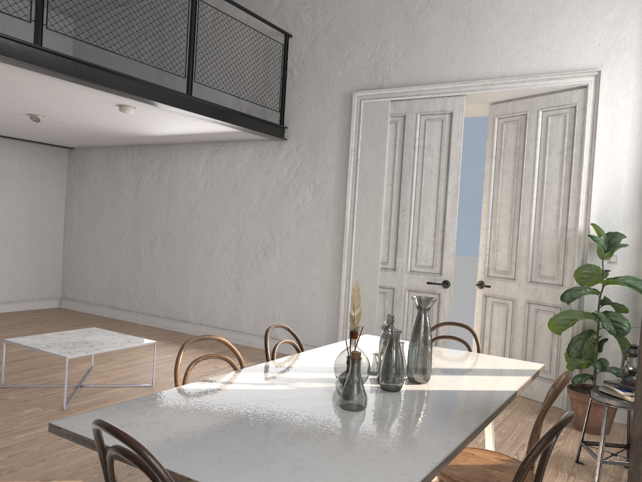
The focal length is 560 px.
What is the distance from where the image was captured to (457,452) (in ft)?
5.79

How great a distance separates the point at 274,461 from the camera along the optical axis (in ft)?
5.15

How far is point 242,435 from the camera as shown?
1.74 meters

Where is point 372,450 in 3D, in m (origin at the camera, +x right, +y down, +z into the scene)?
(0.16, 0.62, 1.69)

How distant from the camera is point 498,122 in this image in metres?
5.54

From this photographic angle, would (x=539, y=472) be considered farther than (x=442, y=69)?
No

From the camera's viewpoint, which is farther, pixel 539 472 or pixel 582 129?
pixel 582 129

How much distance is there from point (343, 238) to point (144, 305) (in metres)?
3.30

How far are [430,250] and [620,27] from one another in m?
2.51

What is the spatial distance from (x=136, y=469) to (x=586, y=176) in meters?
4.13

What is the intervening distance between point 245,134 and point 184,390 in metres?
4.49

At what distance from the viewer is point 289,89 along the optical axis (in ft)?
21.0

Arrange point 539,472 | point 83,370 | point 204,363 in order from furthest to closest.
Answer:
point 204,363 > point 83,370 > point 539,472

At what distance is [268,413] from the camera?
77.6 inches

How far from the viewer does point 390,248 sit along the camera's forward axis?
5756 millimetres

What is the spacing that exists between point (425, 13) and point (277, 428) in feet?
16.0

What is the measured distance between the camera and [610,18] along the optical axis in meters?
4.68

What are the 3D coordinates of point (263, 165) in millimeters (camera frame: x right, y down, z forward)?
(-688, -954, 6599)

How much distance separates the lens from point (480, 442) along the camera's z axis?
13.0 feet

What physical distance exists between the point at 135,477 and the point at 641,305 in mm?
4012

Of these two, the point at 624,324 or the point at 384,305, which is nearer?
the point at 624,324

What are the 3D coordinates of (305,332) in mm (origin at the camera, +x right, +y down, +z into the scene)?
(-180, 982, 6269)

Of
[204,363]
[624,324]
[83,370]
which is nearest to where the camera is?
[624,324]
